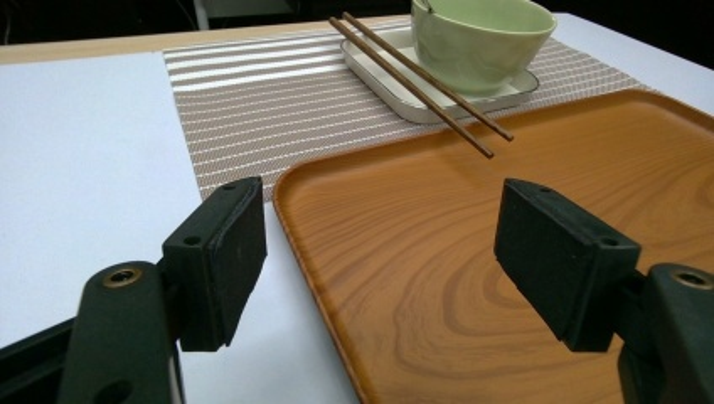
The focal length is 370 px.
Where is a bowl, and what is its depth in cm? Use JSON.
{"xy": [479, 37], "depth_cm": 27.3}
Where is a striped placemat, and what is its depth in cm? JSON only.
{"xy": [278, 108], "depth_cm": 28.8}
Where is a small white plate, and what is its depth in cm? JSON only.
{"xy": [512, 95], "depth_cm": 30.4}
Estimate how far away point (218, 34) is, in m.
0.38
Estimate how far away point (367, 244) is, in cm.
19.1
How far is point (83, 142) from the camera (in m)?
0.23
